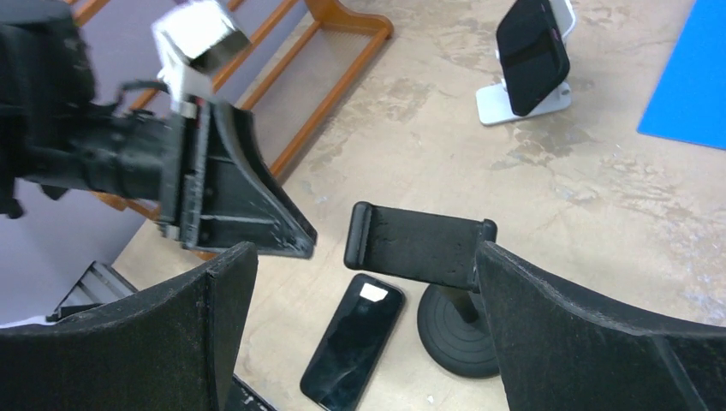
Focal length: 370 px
- If you guide a person sharing the camera's view toward the white folding stand at (492,98) by clock directions, with 12 straight ahead, is it closer to 9 o'clock or 3 o'clock?
= 3 o'clock
- If the hand sits mid-frame, which side of it, left or right, has more room to spare because of the white folding stand at (492,98)?
= left
